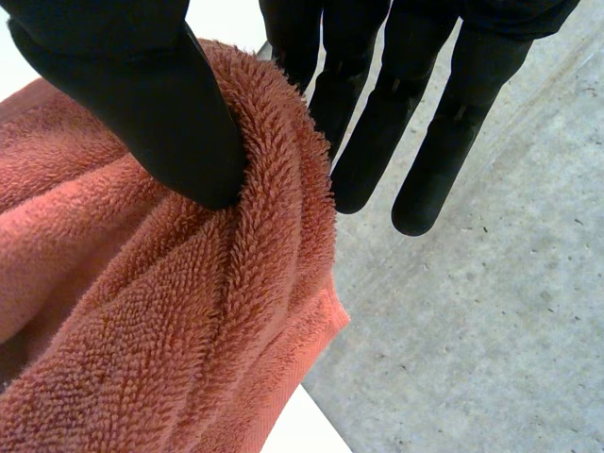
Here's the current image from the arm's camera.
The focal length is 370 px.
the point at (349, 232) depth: 27.9 in
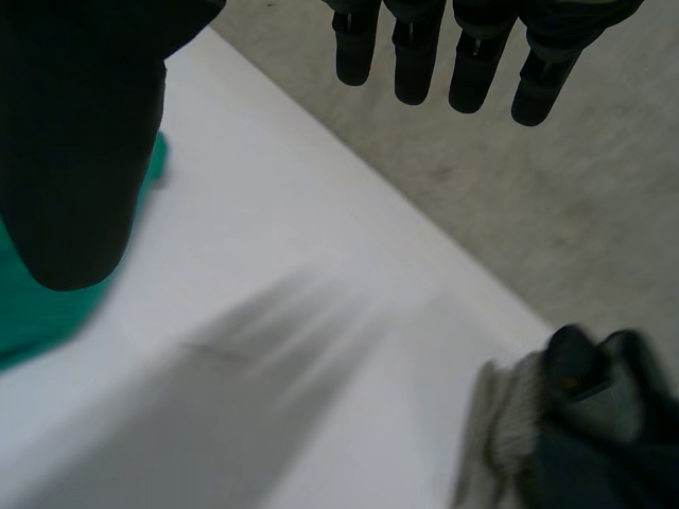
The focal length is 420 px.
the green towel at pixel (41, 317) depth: 8.2 in
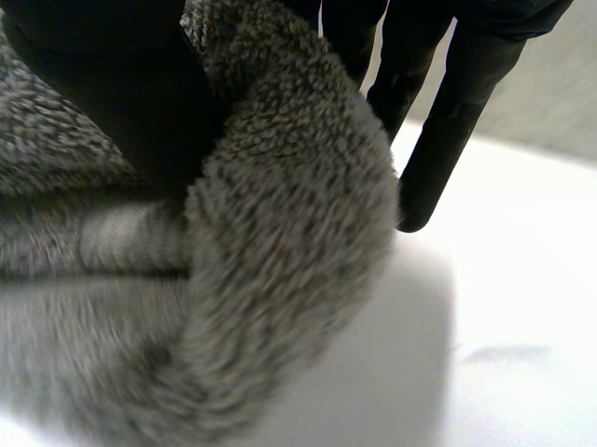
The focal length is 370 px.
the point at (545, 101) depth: 20.2 in
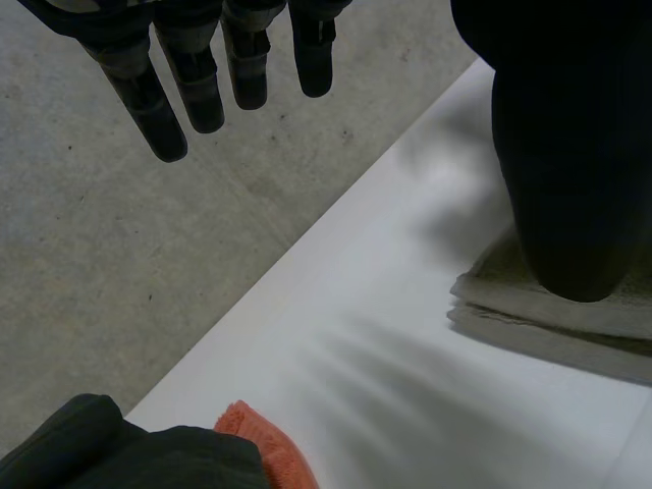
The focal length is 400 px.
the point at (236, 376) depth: 17.5 in
